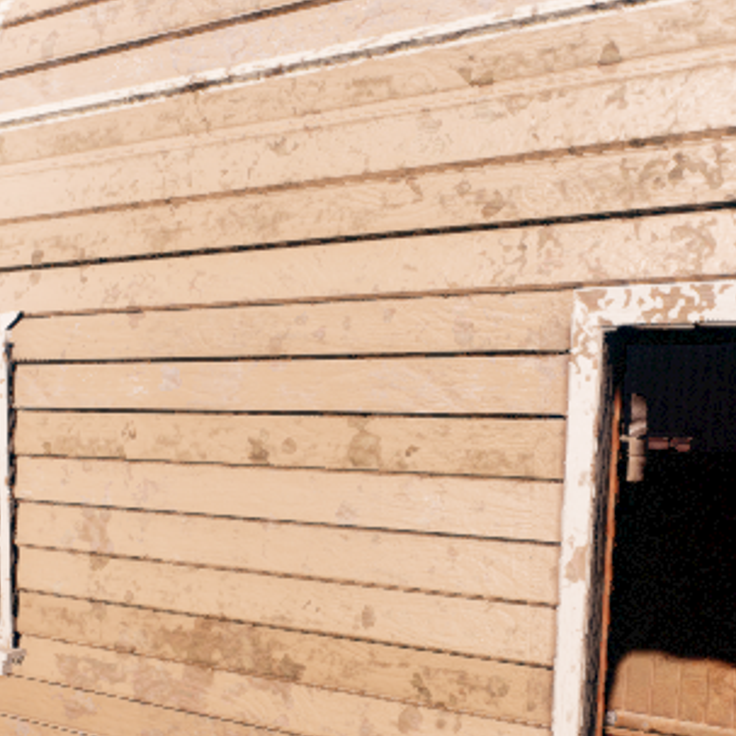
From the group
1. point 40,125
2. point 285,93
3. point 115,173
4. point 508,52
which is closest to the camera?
point 508,52

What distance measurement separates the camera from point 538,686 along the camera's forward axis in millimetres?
2504

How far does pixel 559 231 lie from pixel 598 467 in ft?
2.60

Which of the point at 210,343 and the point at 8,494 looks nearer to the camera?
the point at 210,343

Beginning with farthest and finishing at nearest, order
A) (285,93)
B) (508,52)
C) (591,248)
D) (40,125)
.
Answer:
1. (40,125)
2. (285,93)
3. (508,52)
4. (591,248)

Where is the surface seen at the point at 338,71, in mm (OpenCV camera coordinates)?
(-88, -1047, 3148)

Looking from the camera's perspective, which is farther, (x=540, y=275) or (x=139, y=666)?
(x=139, y=666)

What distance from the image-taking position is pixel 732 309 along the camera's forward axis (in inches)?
89.0

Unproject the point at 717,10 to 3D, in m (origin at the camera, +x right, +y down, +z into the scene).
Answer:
(1.06, -1.04, 2.52)

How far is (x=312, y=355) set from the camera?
307cm

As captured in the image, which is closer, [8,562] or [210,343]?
[210,343]

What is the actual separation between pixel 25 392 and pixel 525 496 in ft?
8.05

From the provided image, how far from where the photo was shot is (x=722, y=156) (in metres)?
2.45

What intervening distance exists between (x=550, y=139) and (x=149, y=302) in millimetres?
1764

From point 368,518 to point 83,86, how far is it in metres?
2.28

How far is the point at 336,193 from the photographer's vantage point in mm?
3099

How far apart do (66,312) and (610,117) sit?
8.00ft

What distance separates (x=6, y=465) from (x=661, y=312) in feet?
9.87

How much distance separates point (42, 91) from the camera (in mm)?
3877

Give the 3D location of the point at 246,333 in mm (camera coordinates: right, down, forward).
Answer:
(-470, -108, 3228)

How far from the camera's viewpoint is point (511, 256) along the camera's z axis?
2.73m

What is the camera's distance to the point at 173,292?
342 centimetres

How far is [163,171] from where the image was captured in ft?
11.4
